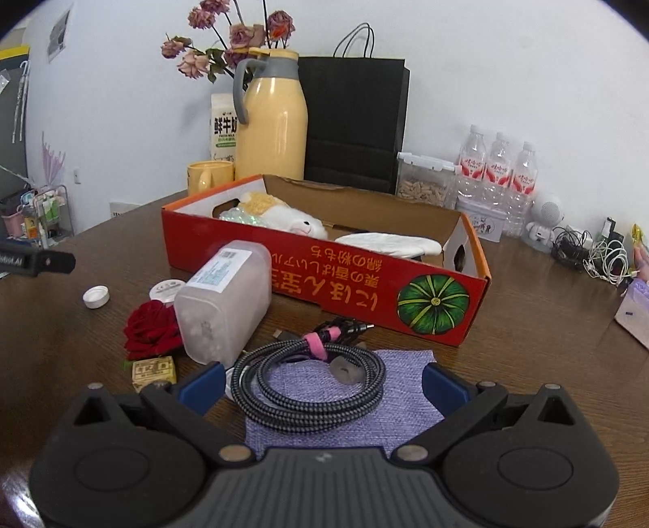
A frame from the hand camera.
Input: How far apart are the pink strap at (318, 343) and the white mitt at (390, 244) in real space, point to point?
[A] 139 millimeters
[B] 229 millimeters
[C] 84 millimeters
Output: A
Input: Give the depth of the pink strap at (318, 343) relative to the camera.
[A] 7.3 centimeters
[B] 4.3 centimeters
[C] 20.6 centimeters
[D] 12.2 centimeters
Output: C
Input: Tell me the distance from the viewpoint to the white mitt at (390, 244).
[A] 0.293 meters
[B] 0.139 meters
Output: A
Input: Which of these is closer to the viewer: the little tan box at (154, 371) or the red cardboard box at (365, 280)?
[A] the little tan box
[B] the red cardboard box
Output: A
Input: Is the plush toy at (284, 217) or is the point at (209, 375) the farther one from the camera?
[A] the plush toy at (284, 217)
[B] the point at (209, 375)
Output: A
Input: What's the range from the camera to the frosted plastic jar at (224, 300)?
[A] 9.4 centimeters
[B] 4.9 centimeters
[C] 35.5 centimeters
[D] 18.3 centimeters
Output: D
